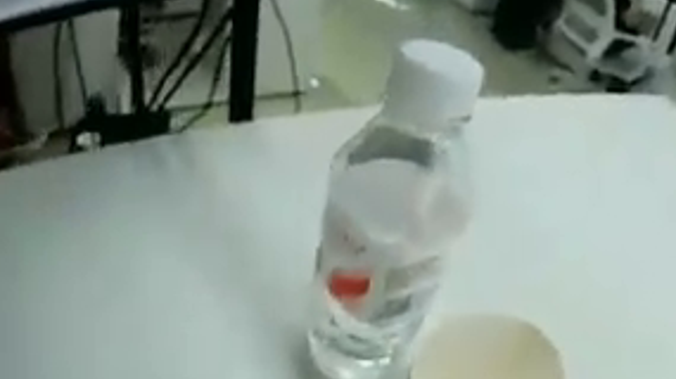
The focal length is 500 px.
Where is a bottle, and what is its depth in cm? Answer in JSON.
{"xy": [402, 185], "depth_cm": 18.2}
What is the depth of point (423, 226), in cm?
18.9
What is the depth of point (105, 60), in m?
1.510
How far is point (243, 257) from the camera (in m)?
0.329
